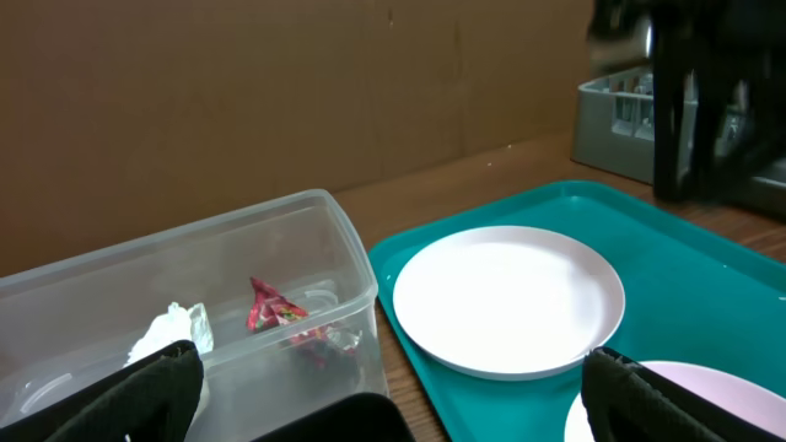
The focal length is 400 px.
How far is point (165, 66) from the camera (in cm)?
48.9
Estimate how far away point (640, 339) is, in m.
0.29
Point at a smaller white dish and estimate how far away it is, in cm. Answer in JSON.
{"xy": [509, 294], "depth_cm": 35.0}
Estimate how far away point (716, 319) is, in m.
0.29
